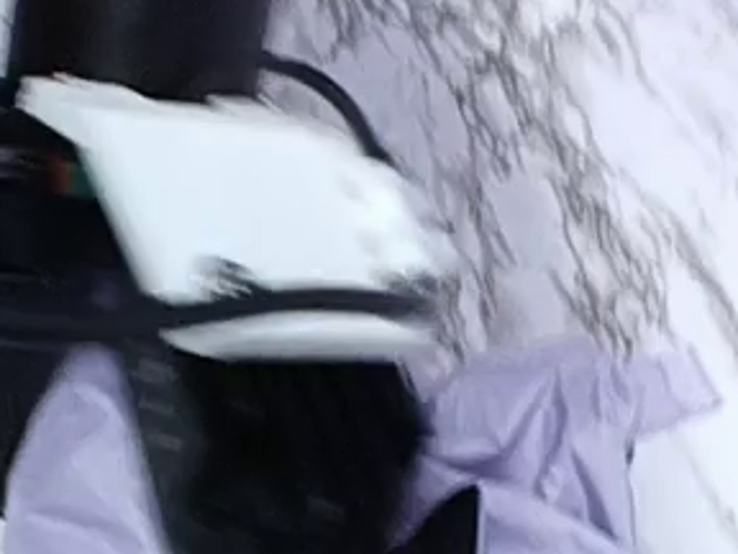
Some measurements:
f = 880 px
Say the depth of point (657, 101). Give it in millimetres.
498

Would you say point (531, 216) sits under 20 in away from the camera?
Yes.

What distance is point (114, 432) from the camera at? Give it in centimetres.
16.9

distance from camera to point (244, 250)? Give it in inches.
4.5

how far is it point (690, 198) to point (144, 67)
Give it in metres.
0.365

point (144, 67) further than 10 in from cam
No.

